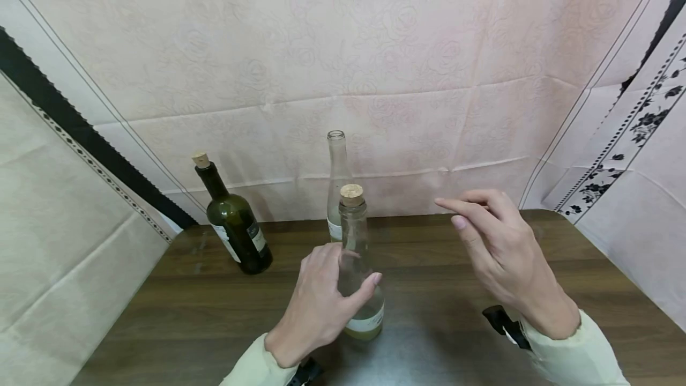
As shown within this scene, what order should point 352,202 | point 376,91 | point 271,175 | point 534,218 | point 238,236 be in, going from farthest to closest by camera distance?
point 534,218, point 271,175, point 238,236, point 376,91, point 352,202

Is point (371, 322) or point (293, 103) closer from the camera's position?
point (371, 322)

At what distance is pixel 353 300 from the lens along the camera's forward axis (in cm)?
29.8

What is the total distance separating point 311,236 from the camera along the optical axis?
64.8cm

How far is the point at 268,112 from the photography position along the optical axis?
1.463 ft

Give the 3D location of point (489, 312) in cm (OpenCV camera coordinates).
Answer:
(18.5, 16.9, 32.5)

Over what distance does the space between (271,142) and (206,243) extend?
36.3 centimetres

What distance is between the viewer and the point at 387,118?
1.492 ft

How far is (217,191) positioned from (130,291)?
33.7cm

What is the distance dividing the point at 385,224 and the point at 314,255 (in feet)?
1.107

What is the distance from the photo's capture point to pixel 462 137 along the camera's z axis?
496mm

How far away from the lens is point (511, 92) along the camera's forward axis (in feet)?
1.482

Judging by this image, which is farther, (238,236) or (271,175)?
(271,175)

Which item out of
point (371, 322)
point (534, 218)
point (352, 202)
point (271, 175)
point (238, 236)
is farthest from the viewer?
point (534, 218)

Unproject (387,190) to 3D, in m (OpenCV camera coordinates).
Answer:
(0.099, -0.007, 0.595)

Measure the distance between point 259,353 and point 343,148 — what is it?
321mm

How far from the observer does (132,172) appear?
0.527 meters

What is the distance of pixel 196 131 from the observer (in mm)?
458

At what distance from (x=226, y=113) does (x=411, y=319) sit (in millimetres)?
519

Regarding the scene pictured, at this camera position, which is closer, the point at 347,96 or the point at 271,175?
the point at 347,96

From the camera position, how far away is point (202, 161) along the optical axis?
386 millimetres

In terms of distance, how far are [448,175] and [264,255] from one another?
0.448 metres

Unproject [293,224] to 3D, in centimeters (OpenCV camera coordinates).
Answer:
(-13.7, 9.4, 68.2)
